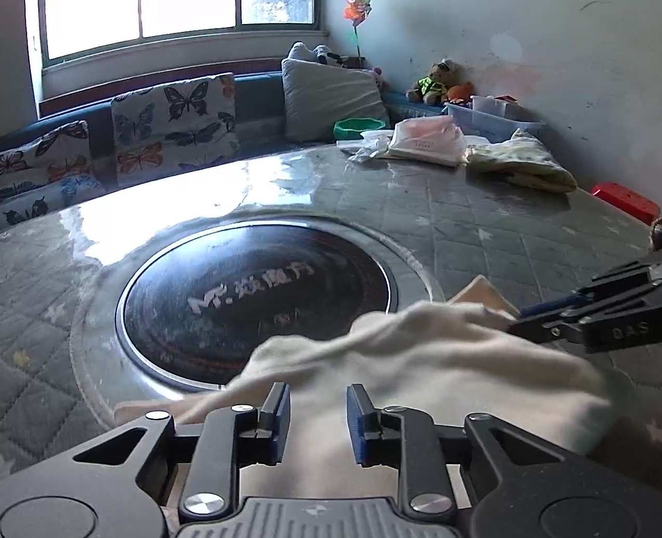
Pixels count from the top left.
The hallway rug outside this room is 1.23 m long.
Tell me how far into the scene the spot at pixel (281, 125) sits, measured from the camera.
1.978m
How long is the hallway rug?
1.23 m
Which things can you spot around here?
I can see a cream cloth, a round black plate, a table, butterfly-patterned cushions, a grey cushion, a teddy bear, a green bowl-like item, a red plastic item and two grippers.
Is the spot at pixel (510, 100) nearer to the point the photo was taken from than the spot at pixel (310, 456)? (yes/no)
No
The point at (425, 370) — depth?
0.221m
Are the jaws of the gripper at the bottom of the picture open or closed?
They are open, with a gap between them.
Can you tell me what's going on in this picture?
Two dark grippers are at a table with a quilted-pattern cover and a round black plate set in it, with a cream cloth in front of them and a cushioned bench by a window behind.
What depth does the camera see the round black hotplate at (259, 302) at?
0.312m
